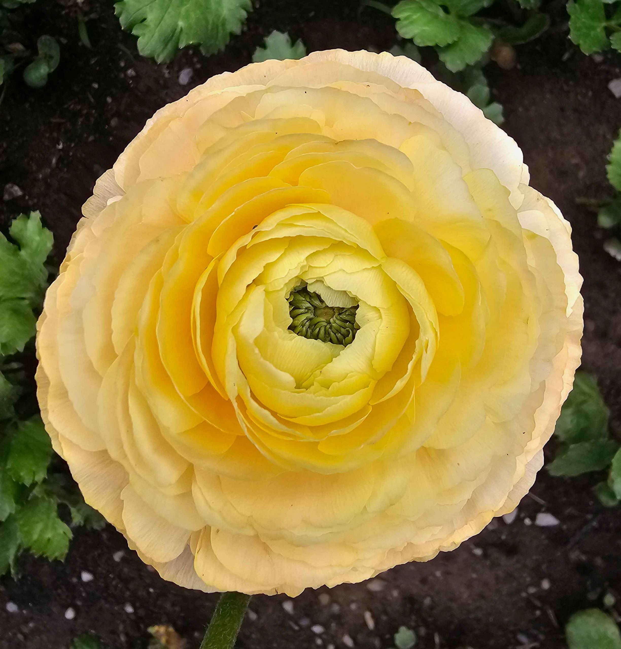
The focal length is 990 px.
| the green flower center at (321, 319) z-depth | 18.6 cm |
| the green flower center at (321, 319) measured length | 1.4 cm |
